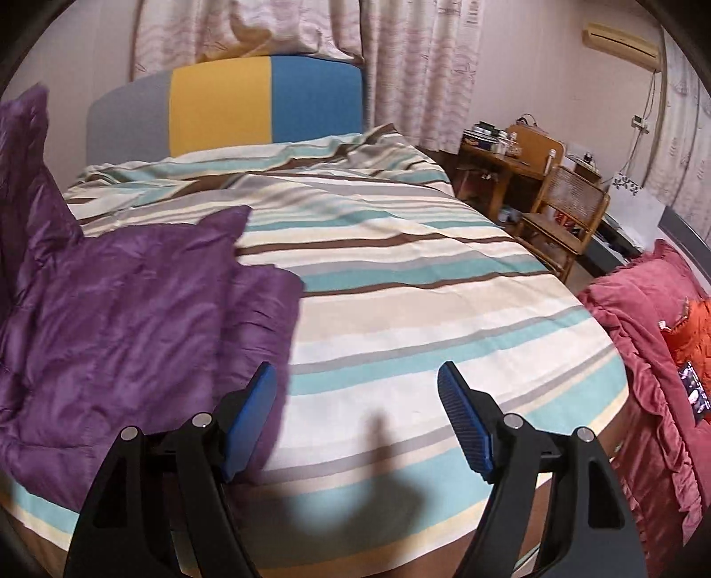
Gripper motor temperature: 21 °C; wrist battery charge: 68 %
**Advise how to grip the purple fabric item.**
Pinch a raised fold gently

**How far is the bed at 422,284 to the point at 417,353? Use inches. Format: JSON**
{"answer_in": 3.5}

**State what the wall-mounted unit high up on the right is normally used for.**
Cooling or heating the room's air

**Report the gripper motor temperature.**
The gripper motor temperature is 21 °C.

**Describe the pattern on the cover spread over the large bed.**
It has wavy horizontal stripes in teal, brown, grey, beige and white.

